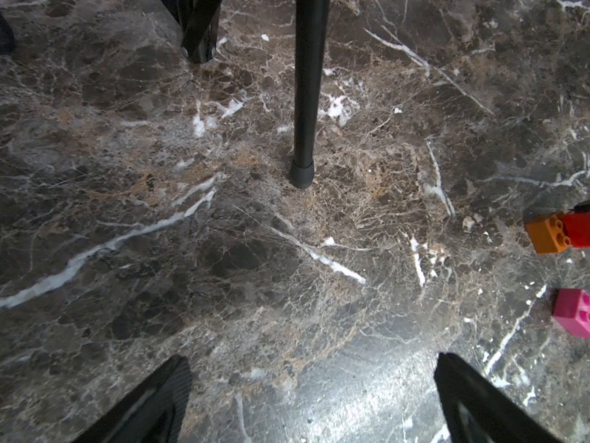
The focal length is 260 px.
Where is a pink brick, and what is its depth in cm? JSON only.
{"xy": [579, 313], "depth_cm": 23.7}
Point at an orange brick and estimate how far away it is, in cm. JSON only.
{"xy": [548, 239], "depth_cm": 24.9}
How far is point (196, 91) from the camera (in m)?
0.196
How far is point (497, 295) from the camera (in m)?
0.238
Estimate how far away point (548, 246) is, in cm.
25.1
